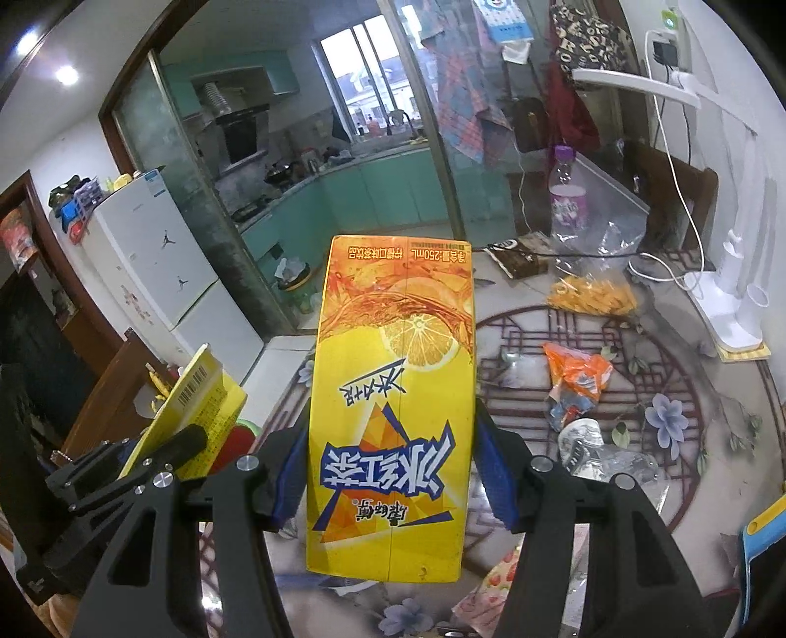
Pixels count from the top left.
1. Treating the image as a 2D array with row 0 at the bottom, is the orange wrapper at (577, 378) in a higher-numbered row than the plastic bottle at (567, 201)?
No.
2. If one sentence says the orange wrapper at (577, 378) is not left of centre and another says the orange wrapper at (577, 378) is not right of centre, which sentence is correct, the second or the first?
The first.
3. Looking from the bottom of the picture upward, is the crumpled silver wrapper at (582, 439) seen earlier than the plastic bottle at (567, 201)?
Yes.
